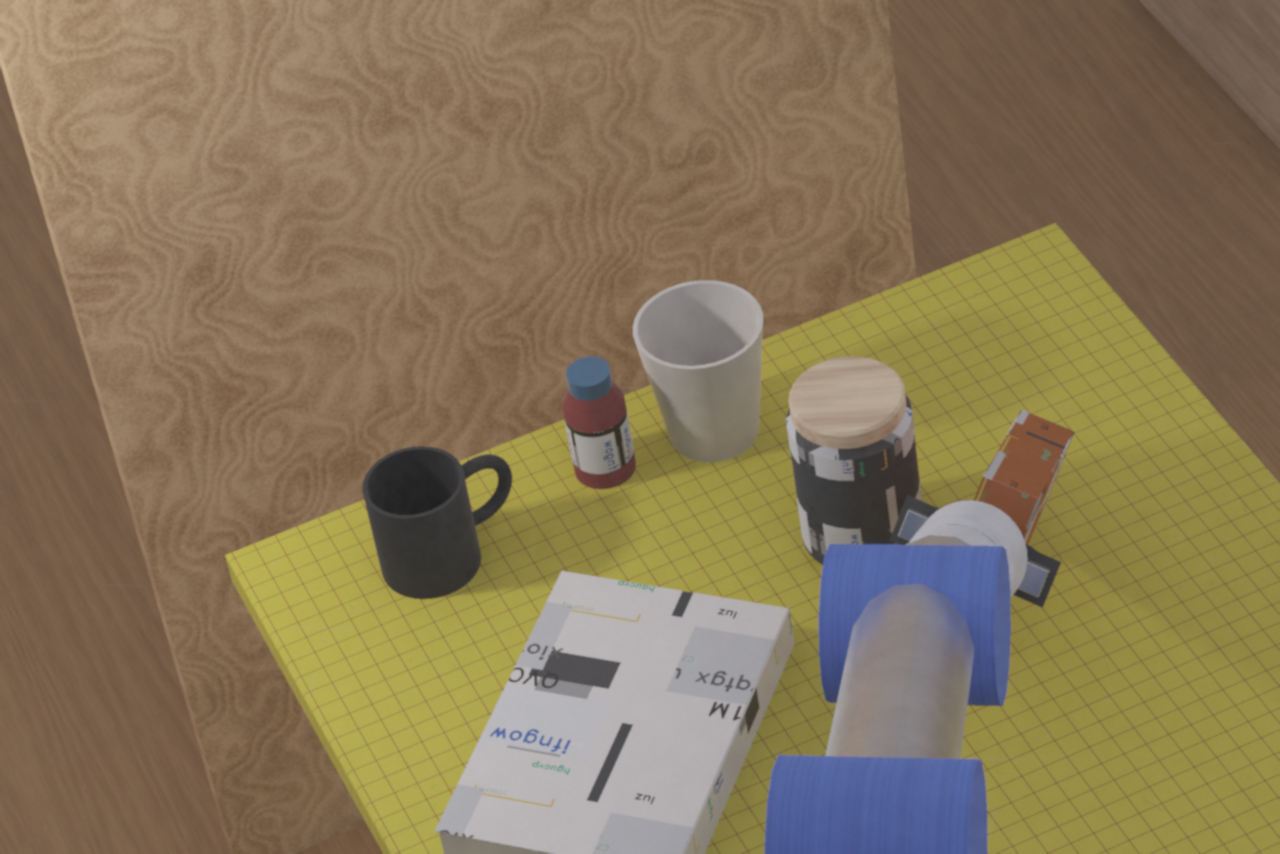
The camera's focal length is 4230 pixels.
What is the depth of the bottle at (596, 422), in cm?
286.5
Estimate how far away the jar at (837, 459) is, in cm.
275.1
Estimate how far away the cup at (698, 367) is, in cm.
290.7
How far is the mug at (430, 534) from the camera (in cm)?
284.8
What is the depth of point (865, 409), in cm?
274.2
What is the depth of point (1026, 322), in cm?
297.9
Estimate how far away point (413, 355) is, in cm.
327.0
